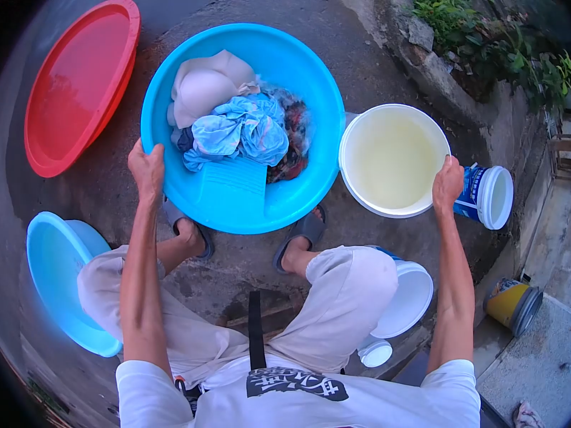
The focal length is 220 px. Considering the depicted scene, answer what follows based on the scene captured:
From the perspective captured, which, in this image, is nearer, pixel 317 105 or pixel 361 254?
pixel 361 254

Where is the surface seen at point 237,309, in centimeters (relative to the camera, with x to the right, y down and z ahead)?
(-18.4, 35.0, 74.7)

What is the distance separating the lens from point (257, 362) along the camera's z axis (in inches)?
14.21

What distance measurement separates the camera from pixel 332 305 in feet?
1.091

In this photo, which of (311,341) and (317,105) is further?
(317,105)

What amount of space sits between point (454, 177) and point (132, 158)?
614mm

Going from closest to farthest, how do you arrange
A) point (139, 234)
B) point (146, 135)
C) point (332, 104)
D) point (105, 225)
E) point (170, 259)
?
point (139, 234)
point (146, 135)
point (170, 259)
point (332, 104)
point (105, 225)

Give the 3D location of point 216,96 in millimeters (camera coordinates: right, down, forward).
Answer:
(-158, -258, 419)

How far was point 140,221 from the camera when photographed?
0.296 metres

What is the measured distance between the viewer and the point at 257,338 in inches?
16.62

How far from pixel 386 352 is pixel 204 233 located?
86.6cm

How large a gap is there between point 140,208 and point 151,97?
0.206 metres

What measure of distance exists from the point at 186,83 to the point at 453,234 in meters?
0.610

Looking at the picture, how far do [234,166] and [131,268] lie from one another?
0.299 metres

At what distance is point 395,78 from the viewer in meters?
0.633

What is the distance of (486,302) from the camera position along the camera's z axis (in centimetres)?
91.1

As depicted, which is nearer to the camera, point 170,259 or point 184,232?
point 170,259

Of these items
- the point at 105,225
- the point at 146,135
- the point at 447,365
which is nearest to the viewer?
the point at 447,365

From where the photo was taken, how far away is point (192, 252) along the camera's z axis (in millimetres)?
588

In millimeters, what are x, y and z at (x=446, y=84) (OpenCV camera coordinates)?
(574, -481, 533)

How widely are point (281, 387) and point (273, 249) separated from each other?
0.523 meters

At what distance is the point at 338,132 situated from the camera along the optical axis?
0.533 m

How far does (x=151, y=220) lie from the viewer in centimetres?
31.0
